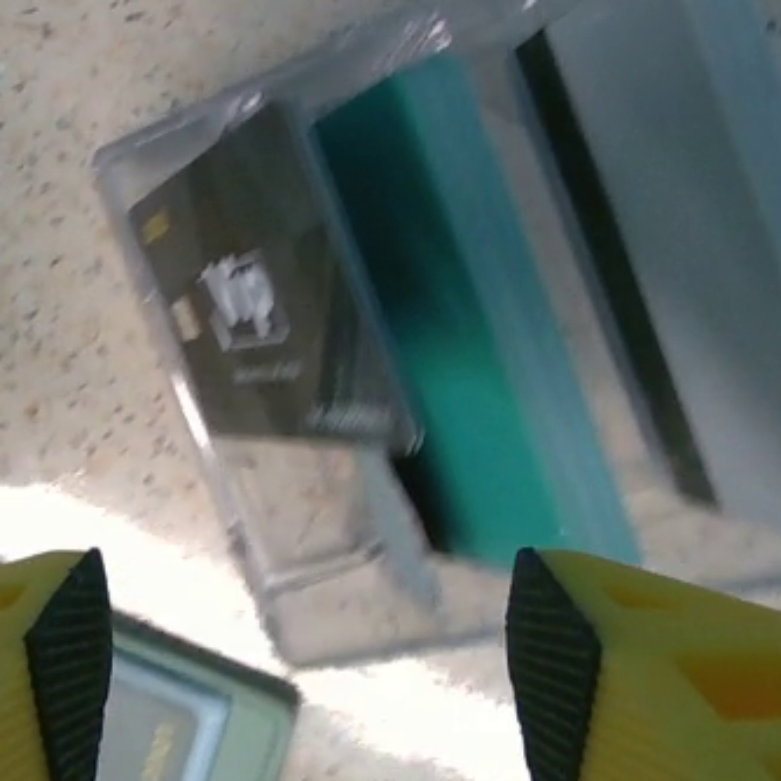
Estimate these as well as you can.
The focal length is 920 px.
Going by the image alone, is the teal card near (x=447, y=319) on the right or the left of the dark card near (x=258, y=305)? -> right
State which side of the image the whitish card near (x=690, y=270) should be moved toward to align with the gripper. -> left
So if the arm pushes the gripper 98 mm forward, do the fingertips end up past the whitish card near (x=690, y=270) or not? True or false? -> True
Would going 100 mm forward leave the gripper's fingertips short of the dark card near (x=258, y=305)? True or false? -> False
